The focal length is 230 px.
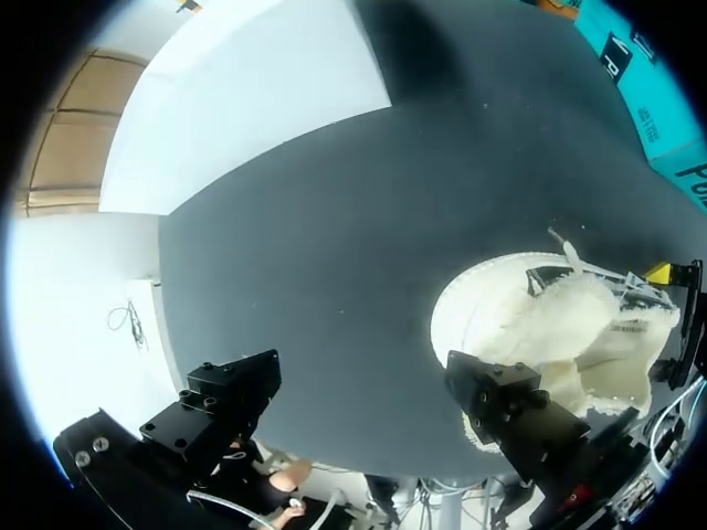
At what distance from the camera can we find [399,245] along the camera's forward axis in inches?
7.11

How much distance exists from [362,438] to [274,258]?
0.692 feet

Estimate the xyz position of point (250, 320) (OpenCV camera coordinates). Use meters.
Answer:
(-0.122, 0.054, 0.232)

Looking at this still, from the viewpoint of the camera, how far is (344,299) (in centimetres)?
19.7

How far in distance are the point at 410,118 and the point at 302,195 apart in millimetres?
120

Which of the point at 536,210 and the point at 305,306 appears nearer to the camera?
the point at 536,210

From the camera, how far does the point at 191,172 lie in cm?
19.2

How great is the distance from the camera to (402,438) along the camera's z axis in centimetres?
19.2

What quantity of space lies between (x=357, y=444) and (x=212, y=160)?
34.3 centimetres

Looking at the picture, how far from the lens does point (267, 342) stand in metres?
0.23

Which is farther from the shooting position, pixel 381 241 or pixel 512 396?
pixel 381 241

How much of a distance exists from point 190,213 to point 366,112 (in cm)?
26.2

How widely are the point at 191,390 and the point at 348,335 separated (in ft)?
0.49

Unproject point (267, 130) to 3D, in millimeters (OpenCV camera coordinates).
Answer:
(-84, -127, 170)

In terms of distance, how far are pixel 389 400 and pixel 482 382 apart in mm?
146

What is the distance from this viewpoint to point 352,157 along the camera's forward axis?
0.608ft

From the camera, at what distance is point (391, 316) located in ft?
0.61

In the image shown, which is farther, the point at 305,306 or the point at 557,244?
the point at 305,306

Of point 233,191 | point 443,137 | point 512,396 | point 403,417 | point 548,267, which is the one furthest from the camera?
point 233,191

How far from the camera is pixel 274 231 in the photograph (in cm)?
21.3

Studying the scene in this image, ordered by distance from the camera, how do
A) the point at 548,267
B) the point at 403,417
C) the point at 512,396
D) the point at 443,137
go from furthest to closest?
the point at 403,417 > the point at 443,137 > the point at 548,267 > the point at 512,396

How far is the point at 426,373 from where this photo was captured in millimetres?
181

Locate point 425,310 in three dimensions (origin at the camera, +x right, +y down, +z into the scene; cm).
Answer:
(5.1, 3.1, 17.8)
